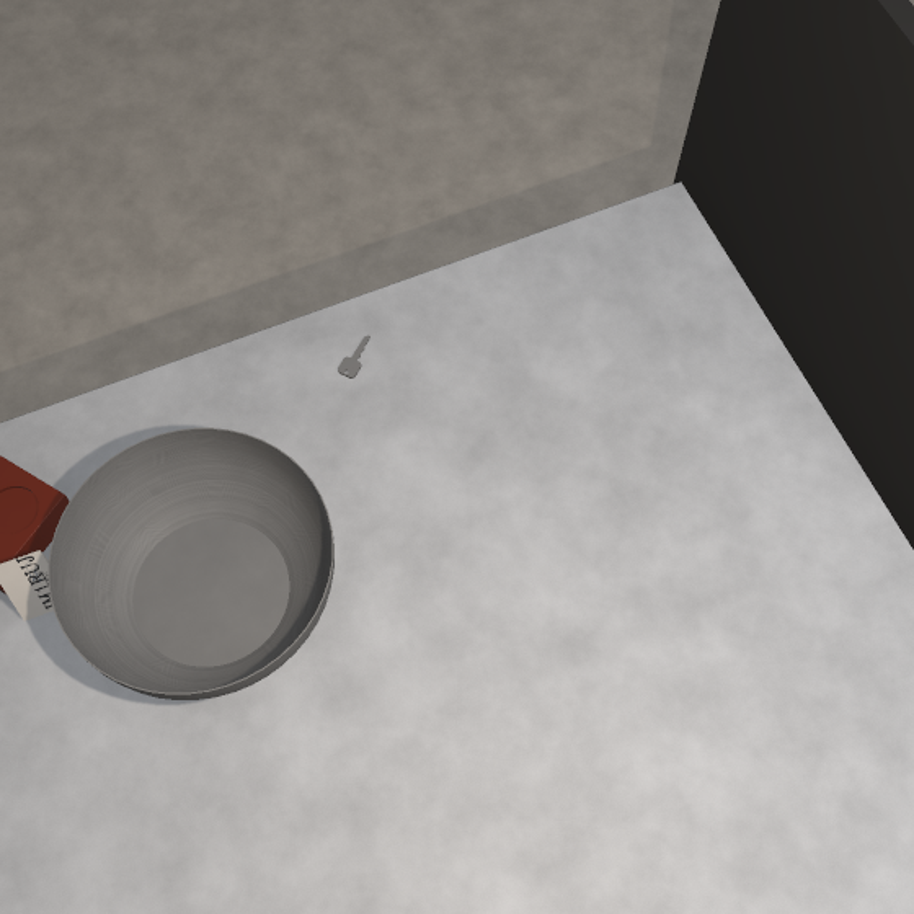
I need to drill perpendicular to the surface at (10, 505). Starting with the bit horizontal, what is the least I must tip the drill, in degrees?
90
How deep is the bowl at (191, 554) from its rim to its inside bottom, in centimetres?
8.8
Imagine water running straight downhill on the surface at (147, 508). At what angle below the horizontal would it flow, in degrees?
50
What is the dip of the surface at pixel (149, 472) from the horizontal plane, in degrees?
68
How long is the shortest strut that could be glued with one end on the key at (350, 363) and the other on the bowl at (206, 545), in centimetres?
14.3
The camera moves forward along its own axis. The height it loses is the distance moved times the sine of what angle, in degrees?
64
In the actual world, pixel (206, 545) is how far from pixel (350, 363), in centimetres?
22.2
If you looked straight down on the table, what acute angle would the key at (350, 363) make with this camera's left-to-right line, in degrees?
63
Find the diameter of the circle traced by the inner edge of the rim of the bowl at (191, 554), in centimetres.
22.6
